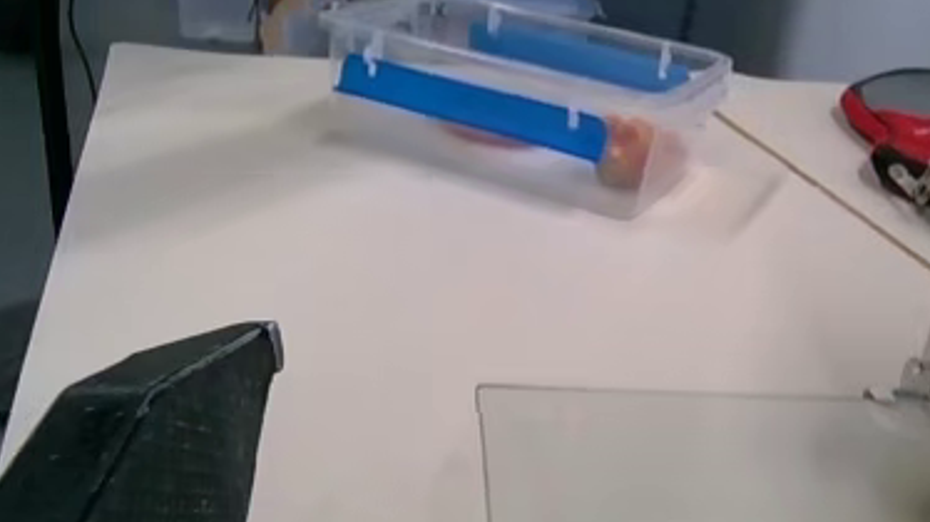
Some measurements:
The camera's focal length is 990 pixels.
What is the longest dimension of the food container @ (555, 108)?
7.3 in.
